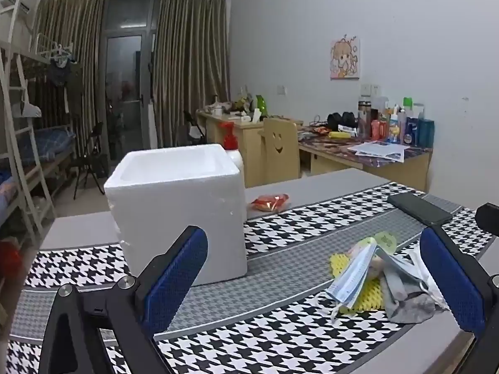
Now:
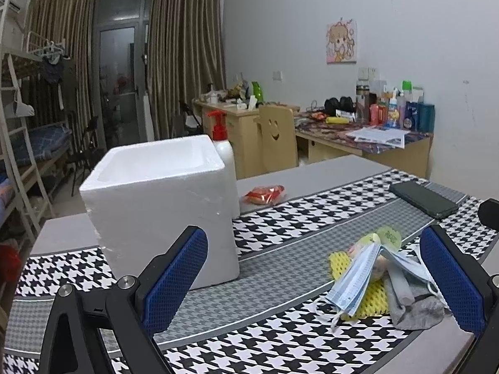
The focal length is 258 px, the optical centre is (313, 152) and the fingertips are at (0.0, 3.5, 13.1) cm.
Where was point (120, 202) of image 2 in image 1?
[142, 199]
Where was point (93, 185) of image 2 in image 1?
[117, 183]
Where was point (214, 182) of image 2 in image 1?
[228, 185]
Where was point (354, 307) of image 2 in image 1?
[352, 300]
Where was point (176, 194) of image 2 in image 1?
[194, 195]
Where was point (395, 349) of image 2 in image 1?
[389, 339]
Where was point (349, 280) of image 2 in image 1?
[348, 276]
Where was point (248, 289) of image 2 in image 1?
[255, 285]
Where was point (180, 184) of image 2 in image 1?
[199, 185]
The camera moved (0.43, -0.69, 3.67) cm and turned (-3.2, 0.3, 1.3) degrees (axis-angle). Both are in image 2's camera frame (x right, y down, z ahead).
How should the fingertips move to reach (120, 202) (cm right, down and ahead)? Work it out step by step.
Match in image 1: (142, 199)
Lens distortion: too large to triangulate
Depth by eye ≈ 20.1 cm
Right of the camera ≈ -19.3 cm
Down from the camera ≈ 4.9 cm
Offset = (right, down, depth) − fingertips = (-19.3, 4.9, 20.1) − (0.0, 3.5, 13.1) = (-19.3, 1.4, 7.0) cm
Between the fingers? no
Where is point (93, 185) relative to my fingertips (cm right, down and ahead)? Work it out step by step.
Match in image 1: (117, 183)
Lens distortion: too large to triangulate
Depth by eye ≈ 18.8 cm
Right of the camera ≈ -22.2 cm
Down from the camera ≈ 3.3 cm
Offset = (right, down, depth) − fingertips = (-22.2, 3.3, 18.8) − (0.0, 3.5, 13.1) = (-22.2, -0.2, 5.7) cm
Between the fingers? no
